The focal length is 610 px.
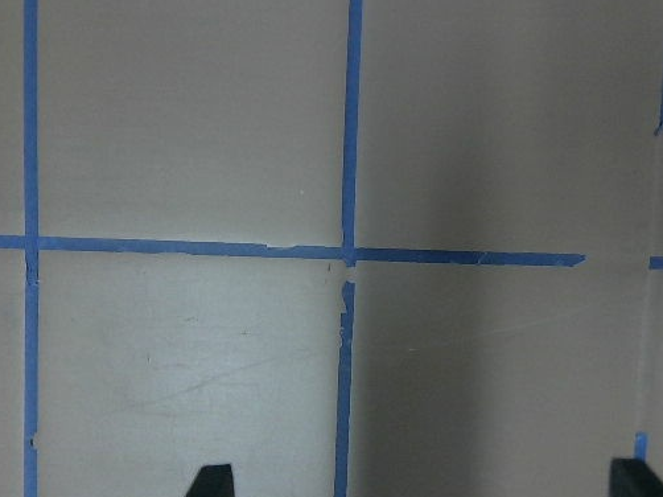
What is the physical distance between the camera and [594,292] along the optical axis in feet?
1.55

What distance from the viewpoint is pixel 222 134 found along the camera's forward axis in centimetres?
47.2

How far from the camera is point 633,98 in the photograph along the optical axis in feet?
1.52

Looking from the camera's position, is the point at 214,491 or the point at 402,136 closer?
the point at 214,491

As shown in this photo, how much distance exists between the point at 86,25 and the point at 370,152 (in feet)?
0.76

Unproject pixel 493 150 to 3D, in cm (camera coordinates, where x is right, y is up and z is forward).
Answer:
(12.5, 7.6, 46.8)

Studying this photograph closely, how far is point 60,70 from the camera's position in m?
0.47

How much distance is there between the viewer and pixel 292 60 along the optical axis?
1.535 ft

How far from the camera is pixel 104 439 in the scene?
488 millimetres

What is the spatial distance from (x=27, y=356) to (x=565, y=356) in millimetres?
420

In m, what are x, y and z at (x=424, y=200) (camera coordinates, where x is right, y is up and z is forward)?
(0.072, 0.037, 0.471)

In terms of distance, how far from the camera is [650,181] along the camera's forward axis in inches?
18.33

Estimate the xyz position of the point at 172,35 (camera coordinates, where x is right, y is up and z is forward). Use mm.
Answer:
(-119, 160, 469)

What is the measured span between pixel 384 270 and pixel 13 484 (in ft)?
1.10

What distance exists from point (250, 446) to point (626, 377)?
0.997 feet

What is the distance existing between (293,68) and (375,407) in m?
0.27

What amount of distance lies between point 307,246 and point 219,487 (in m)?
0.34

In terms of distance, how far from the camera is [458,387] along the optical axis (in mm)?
479

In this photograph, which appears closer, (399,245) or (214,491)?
(214,491)

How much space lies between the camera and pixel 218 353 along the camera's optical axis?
0.48 m
